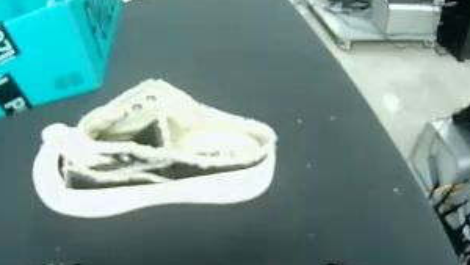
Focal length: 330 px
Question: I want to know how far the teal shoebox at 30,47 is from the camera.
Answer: 0.424 meters

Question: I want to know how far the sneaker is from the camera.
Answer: 0.292 meters

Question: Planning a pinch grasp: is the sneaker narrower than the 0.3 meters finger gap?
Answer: yes

